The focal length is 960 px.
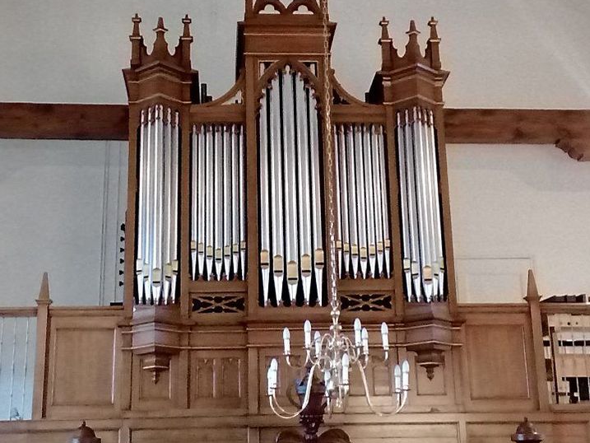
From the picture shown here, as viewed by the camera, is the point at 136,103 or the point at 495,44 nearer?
the point at 136,103

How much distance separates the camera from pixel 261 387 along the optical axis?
8688 millimetres

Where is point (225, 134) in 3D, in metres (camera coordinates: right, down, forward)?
(-0.69, -0.85, 9.42)

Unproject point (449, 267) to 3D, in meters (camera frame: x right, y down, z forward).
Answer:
(1.48, 0.44, 9.16)

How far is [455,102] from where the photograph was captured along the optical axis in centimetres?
1180

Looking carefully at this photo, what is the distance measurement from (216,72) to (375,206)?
10.9 ft

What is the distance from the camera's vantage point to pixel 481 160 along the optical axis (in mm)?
11750

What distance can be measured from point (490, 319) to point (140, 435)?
3.44 metres

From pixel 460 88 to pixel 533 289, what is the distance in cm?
356

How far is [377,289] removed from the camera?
9.04m

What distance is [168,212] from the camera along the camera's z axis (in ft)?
29.6

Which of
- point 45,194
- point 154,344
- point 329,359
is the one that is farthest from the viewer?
point 45,194

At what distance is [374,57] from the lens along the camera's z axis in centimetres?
1181

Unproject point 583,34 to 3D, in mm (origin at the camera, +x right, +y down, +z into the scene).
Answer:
(3686, -2379, 12265)

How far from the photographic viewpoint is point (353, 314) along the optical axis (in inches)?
351

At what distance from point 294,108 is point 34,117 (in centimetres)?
308

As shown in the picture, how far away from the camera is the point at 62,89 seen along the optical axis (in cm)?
1137

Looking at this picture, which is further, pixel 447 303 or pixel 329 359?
pixel 447 303

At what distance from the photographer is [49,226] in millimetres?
10995

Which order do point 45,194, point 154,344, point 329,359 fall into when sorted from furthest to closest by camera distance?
point 45,194, point 154,344, point 329,359

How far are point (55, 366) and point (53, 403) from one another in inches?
12.9

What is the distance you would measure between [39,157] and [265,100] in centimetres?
322

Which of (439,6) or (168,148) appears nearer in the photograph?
(168,148)
